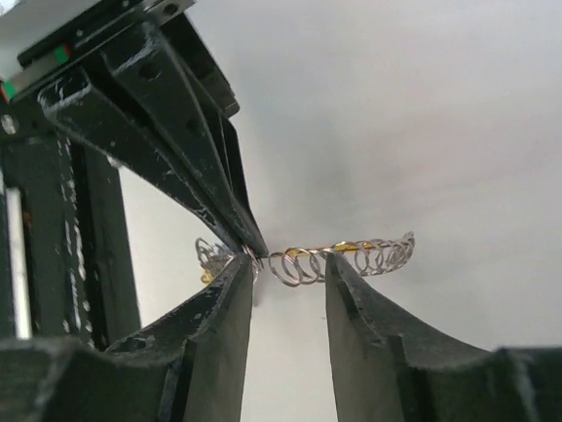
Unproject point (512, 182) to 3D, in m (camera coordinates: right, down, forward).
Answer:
(0.225, -0.027, 0.397)

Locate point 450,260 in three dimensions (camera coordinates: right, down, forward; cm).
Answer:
(15.4, 4.5, 37.5)

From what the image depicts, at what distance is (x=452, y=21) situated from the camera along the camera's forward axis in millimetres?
445

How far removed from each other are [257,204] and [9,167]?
230mm

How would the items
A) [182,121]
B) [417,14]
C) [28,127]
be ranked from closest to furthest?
[182,121] → [28,127] → [417,14]

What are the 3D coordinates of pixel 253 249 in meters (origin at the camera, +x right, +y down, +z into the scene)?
(-0.015, 0.021, 0.228)

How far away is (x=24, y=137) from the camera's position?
39.3 cm

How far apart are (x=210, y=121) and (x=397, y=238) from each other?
0.746 feet

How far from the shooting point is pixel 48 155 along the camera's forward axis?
0.392 m

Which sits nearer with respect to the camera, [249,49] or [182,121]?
[182,121]

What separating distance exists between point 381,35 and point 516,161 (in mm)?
189

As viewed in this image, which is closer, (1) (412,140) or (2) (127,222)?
(2) (127,222)

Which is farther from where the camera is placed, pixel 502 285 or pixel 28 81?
pixel 502 285

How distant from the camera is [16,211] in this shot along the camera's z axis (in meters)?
0.377

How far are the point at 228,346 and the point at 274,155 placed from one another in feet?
1.061

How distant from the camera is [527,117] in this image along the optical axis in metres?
0.416

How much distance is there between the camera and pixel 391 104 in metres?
0.417

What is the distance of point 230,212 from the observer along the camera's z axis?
0.678 ft

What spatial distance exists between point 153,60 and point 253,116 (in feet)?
0.853

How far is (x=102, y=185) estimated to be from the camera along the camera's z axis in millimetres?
395

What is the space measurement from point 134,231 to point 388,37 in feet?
1.056

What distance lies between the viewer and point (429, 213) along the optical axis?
1.270 feet

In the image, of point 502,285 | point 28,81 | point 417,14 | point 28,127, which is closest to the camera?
point 28,81
